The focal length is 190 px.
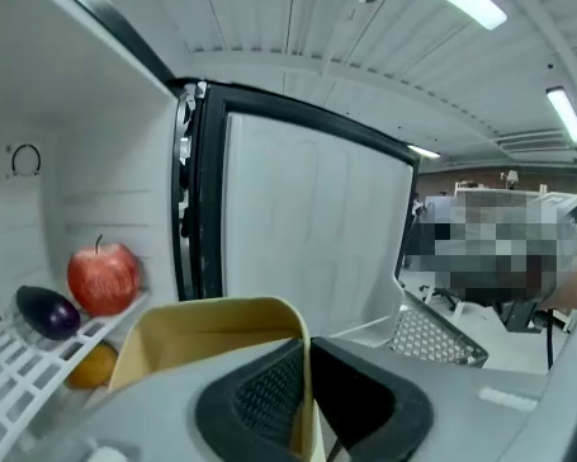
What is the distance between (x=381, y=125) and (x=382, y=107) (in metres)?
0.702

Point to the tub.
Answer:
(200,328)

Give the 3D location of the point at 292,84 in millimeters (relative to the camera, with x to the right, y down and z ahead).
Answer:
(21, -2325, 2664)

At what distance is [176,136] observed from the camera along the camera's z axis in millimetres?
199

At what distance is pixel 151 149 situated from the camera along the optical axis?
0.194 m

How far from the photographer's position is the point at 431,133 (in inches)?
121.42

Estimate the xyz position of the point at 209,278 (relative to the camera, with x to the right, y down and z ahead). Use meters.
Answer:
(-0.100, 0.059, 0.230)

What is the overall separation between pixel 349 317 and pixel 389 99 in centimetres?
340.9

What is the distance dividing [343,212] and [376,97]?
330.8cm

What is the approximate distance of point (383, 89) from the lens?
2.127m

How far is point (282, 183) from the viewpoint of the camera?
25.5cm

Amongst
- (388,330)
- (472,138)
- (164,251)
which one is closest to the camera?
(164,251)

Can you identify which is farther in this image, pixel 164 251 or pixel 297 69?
pixel 297 69

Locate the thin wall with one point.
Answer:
(310, 383)

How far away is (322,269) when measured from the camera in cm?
31.3

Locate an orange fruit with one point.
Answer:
(91, 364)

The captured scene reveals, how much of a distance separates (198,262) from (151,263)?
66 mm

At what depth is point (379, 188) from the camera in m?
0.325

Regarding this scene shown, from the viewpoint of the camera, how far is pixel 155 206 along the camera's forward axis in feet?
0.683

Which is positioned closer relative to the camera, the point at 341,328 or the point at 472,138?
the point at 341,328
